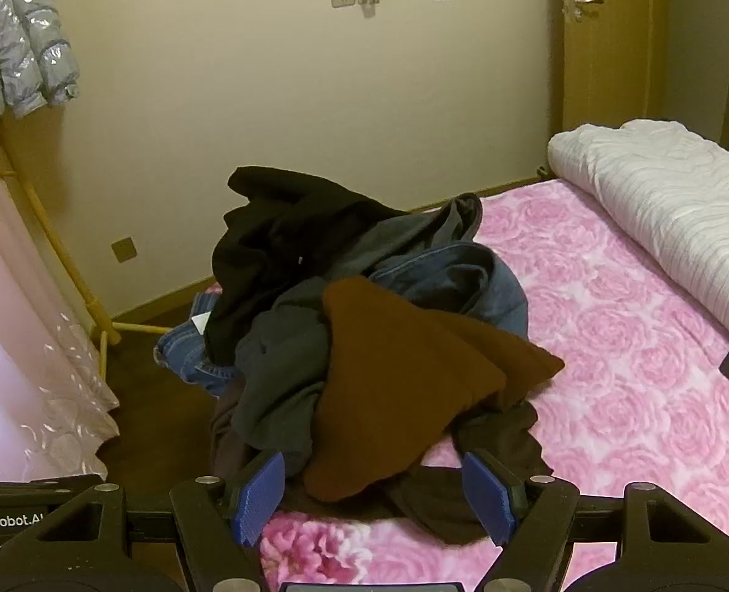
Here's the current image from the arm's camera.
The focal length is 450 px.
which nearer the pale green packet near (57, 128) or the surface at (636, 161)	No pale green packet in view.
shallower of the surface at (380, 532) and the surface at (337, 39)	The surface at (380, 532).
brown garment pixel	(397, 383)
